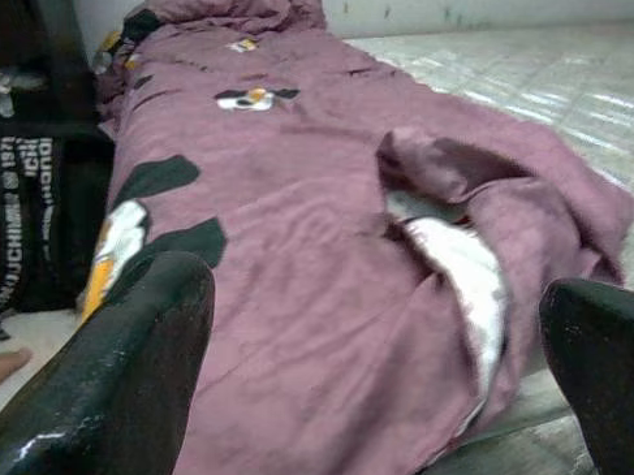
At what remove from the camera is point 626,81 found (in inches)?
34.91

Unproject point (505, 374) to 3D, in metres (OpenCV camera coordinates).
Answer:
(0.081, 0.059, 0.221)

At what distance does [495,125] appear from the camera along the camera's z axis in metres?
0.562

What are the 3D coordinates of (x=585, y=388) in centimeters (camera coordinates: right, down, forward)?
(4.4, 2.5, 8.4)

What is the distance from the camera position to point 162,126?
2.216ft

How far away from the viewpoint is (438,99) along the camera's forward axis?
27.01 inches

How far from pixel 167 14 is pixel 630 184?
113.7 cm

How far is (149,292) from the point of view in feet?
0.262

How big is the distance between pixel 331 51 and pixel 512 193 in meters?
0.888

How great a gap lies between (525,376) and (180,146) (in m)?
0.453

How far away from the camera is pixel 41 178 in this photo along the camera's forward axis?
998 millimetres

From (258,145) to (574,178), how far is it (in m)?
0.340

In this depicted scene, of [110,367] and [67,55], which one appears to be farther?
[67,55]

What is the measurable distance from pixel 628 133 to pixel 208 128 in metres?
0.514

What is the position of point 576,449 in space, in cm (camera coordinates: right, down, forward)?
(12.6, 10.3, 24.7)

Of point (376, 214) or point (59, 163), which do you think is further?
point (59, 163)

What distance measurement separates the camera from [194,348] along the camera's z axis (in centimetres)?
9.3

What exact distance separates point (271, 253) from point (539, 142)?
20.1 centimetres

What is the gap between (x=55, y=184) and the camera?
3.286ft

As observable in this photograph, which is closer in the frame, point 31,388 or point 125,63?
point 31,388

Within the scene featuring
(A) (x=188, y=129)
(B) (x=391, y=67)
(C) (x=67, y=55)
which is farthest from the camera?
(C) (x=67, y=55)

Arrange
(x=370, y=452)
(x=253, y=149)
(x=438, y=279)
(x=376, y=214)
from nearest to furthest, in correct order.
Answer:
(x=370, y=452) → (x=438, y=279) → (x=376, y=214) → (x=253, y=149)

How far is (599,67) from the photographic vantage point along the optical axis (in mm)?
1018
